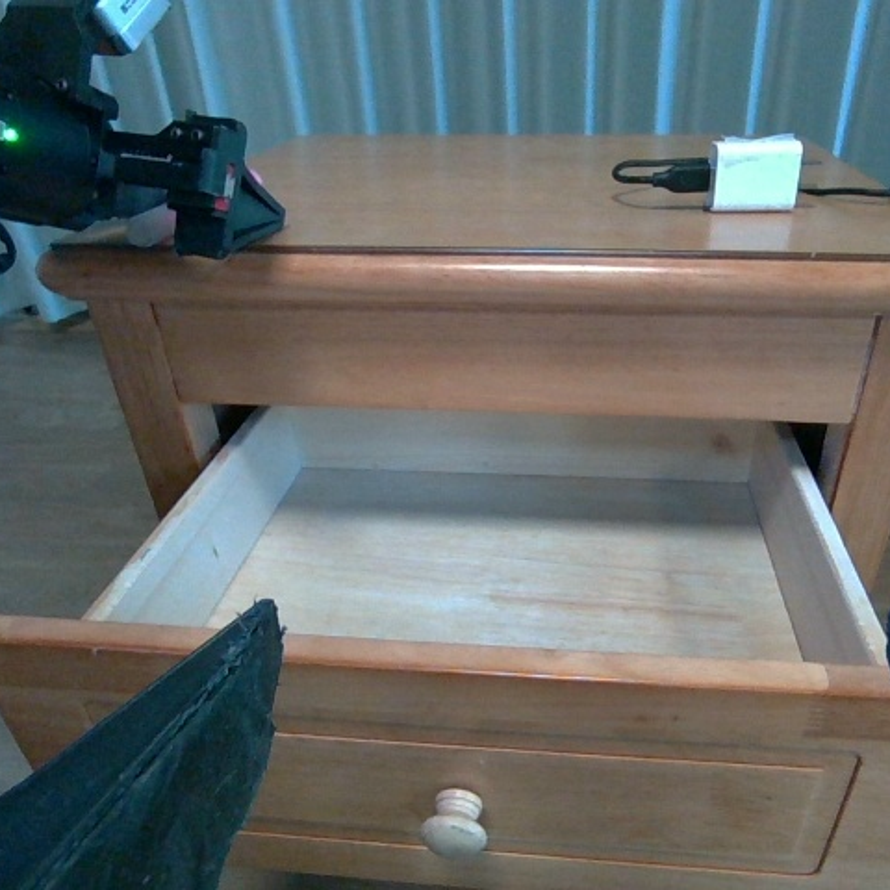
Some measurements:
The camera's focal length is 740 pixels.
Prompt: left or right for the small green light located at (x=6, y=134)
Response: That's left.

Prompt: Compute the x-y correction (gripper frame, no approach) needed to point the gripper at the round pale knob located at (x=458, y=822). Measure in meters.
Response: To line the gripper up with the round pale knob located at (x=458, y=822) in its own frame, it should move 0.028 meters left and 0.186 meters down.

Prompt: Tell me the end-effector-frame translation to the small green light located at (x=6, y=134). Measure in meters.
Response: The fingertips will meet the small green light located at (x=6, y=134) after a gripper-frame move of 0.202 meters left, 0.036 meters up and 0.227 meters forward.

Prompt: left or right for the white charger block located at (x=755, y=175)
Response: Right for the white charger block located at (x=755, y=175).

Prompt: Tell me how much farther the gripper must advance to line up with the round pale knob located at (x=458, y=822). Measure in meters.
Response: 0.092 meters.

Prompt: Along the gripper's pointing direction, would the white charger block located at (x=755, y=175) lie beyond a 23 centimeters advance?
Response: yes

